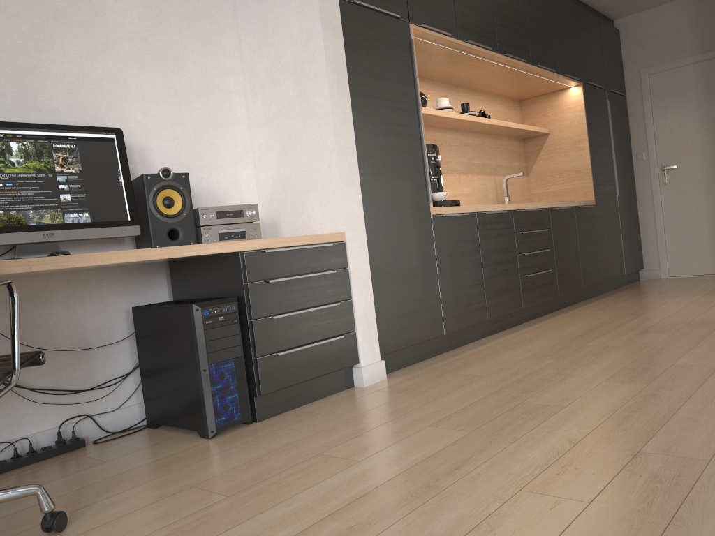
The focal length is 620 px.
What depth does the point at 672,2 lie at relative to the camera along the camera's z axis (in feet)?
19.8

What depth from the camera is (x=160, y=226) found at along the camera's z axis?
2606mm

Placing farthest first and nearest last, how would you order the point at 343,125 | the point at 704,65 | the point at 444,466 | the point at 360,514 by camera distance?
the point at 704,65 > the point at 343,125 > the point at 444,466 > the point at 360,514

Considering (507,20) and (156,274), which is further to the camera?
(507,20)

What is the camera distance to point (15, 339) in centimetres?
161

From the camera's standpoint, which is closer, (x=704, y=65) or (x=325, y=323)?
(x=325, y=323)

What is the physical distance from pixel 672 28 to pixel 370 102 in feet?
14.5

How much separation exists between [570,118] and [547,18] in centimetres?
96

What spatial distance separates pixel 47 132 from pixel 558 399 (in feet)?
7.28

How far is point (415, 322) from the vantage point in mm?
3345

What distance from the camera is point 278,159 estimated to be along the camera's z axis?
3211 mm

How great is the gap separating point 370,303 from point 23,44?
1860 millimetres

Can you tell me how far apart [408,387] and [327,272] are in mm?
649

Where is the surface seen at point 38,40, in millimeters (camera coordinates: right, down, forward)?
(-1303, -930, 2525)

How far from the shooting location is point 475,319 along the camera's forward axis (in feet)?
12.5

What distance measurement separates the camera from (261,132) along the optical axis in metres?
3.28

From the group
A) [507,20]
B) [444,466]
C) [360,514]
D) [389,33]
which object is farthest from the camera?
[507,20]

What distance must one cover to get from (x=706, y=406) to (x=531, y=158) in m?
4.07

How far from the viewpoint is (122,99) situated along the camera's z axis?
9.15 feet

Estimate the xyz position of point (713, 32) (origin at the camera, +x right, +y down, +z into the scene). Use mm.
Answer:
(3357, -2220, 5832)

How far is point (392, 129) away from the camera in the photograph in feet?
10.9

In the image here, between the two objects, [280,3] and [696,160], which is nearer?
[280,3]

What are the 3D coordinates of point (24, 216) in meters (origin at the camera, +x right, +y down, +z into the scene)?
(-1.23, -0.19, 2.29)
